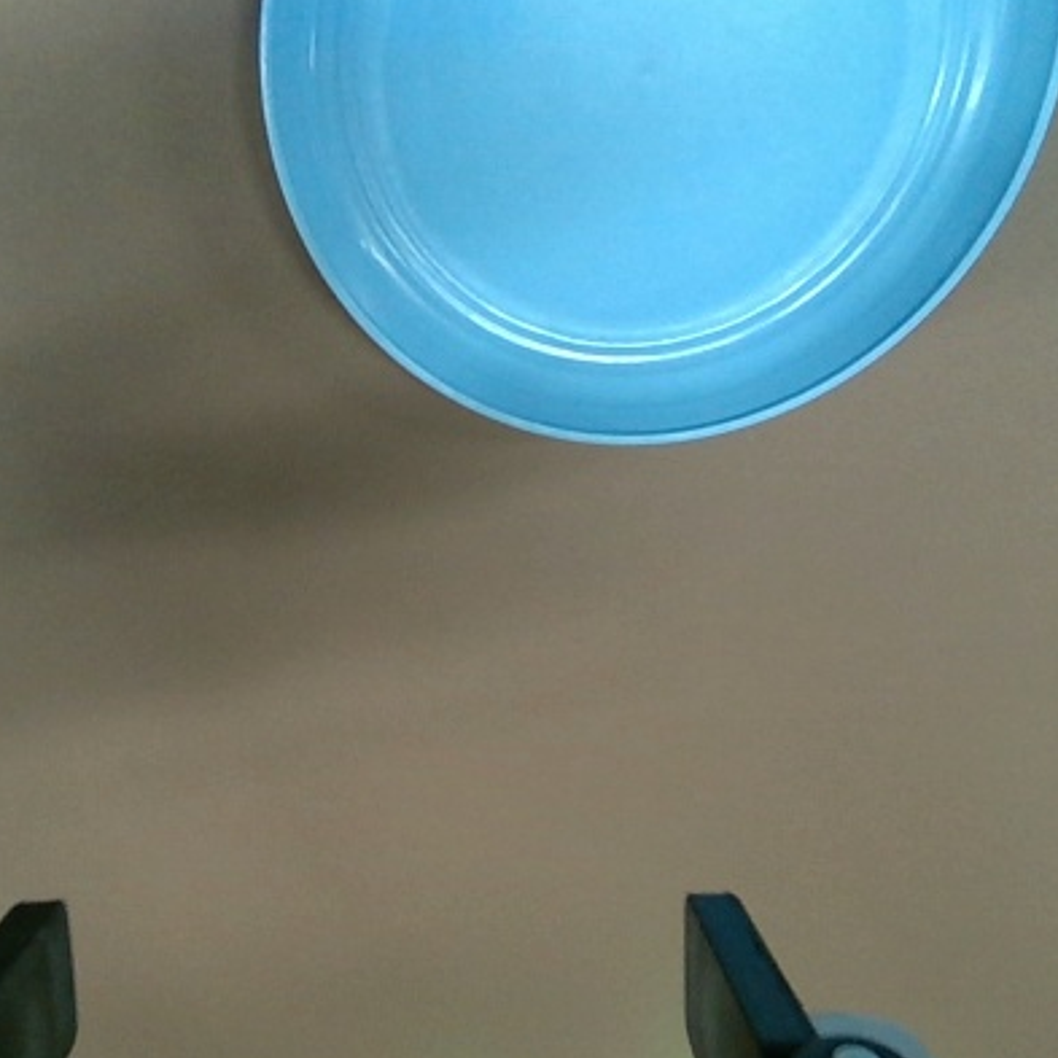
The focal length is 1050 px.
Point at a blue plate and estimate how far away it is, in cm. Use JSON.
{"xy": [639, 152], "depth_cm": 28.4}
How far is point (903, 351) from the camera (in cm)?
31.7
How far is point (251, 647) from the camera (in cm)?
37.6
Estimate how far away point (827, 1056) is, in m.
0.106
